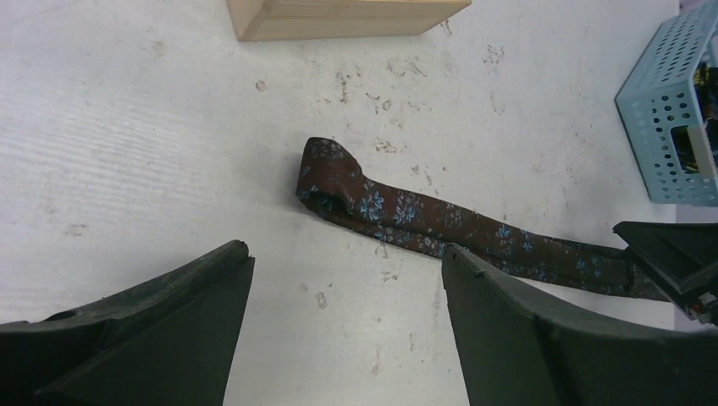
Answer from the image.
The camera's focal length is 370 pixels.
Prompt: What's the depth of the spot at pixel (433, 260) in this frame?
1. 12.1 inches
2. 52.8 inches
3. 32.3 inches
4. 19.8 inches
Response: 1. 12.1 inches

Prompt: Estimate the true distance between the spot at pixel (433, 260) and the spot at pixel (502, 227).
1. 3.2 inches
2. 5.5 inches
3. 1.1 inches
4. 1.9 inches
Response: 1. 3.2 inches

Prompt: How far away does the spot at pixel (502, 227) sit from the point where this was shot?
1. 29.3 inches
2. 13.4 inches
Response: 2. 13.4 inches

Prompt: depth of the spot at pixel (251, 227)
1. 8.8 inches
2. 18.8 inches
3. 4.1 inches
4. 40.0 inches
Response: 1. 8.8 inches

